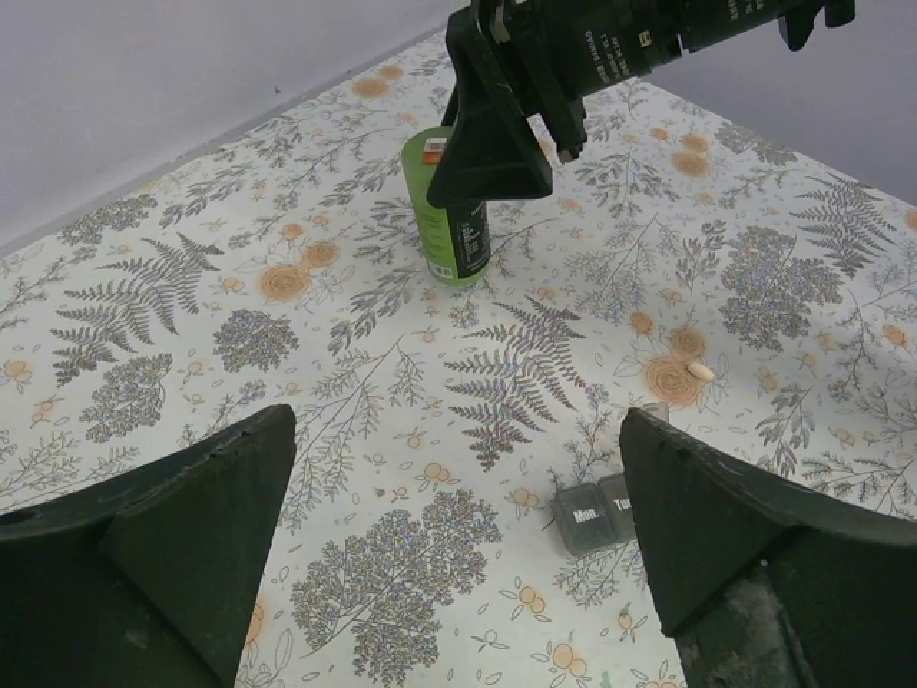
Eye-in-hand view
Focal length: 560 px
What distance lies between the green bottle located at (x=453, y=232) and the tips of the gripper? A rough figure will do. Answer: 24 cm
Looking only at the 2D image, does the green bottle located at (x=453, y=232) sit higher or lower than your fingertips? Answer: higher
